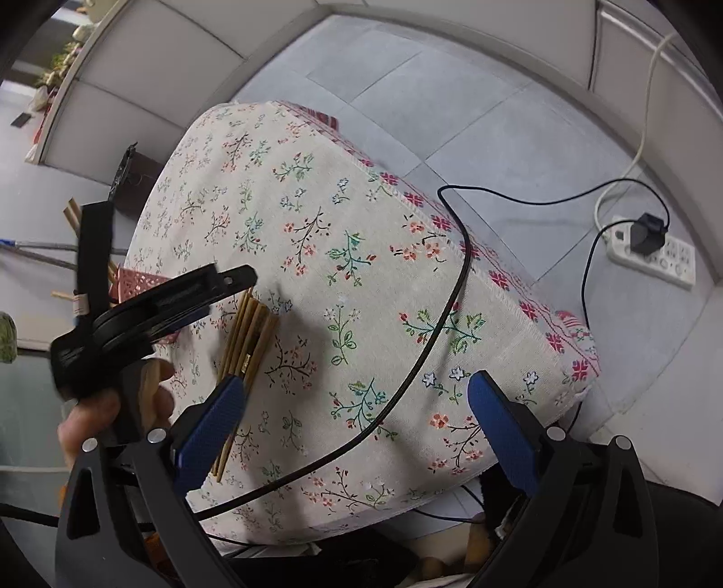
I'm trying to tell which is farther from the camera, the chopsticks near column 248, row 334 or the tablecloth near column 361, row 253.
the chopsticks
Measure the straight-line distance from the chopsticks near column 248, row 334 to the holder near column 135, row 282.
~18.6 centimetres
From the camera, how far is the holder near column 135, row 282?
~26.7 centimetres
I'd like the distance from the camera to point column 411, row 202.
~19.1 centimetres
please estimate depth for point column 323, row 480
~19.7 centimetres
What is the depth value of point column 398, row 167?
~50.2 centimetres
From where this photo was taken, how far away is point column 167, row 441?
~6.1 centimetres
Looking at this photo, is point column 259, row 282 farther from the camera than point column 582, row 195? Return a boolean.
false
